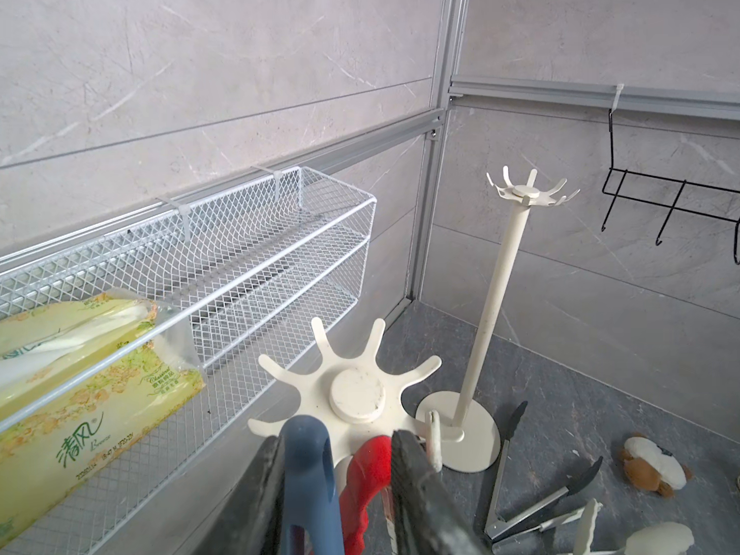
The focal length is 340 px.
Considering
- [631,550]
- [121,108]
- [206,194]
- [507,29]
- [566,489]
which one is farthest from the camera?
[507,29]

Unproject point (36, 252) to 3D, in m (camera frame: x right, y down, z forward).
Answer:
(-0.218, -0.015, 0.201)

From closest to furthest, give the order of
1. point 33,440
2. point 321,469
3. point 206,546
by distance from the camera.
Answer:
point 206,546, point 321,469, point 33,440

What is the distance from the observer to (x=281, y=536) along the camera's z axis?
9.7 centimetres

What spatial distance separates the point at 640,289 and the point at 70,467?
2.670 feet

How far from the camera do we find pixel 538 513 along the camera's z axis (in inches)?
20.32

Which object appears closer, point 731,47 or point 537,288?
point 731,47

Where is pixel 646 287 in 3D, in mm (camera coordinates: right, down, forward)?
(490, 15, 664)

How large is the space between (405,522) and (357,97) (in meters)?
0.480

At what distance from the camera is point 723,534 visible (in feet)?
1.738

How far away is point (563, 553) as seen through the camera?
47.9 cm

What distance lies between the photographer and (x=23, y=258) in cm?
19.6

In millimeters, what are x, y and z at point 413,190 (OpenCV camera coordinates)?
(91, -177, 741)

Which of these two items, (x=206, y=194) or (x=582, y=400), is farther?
(x=582, y=400)

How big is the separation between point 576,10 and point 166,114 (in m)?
0.610

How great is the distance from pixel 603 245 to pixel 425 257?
0.346m

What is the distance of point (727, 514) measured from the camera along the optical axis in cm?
55.3

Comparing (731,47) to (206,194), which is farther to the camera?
(731,47)

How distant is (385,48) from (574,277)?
541mm

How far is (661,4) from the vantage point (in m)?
0.494

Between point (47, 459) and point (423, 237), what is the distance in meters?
0.752

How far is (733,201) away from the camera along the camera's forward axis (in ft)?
1.807

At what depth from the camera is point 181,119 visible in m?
0.267
